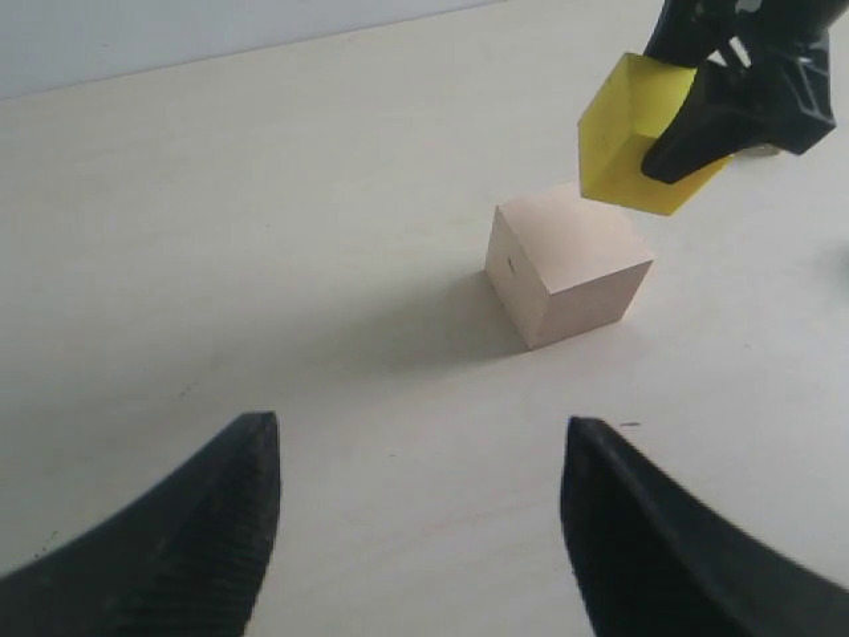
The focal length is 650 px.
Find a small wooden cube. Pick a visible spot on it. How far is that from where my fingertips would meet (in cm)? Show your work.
Where the fingertips would meet: at (430, 463), depth ≈ 12.0 cm
Small wooden cube: at (567, 259), depth ≈ 42.6 cm
Ahead = object depth − fingertip depth = 42.6 − 12.0 = 30.6 cm
Right of the fingertips ≈ 9.3 cm
Down from the fingertips ≈ -5.1 cm
Total distance = √(ahead² + right² + down²) = √(30.6² + 9.3² + (-5.1)²) = 32.4 cm
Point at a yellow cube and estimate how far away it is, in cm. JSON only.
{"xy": [641, 96], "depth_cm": 32.7}
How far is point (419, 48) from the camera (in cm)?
66.9
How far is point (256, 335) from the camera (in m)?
0.477
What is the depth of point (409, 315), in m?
0.490
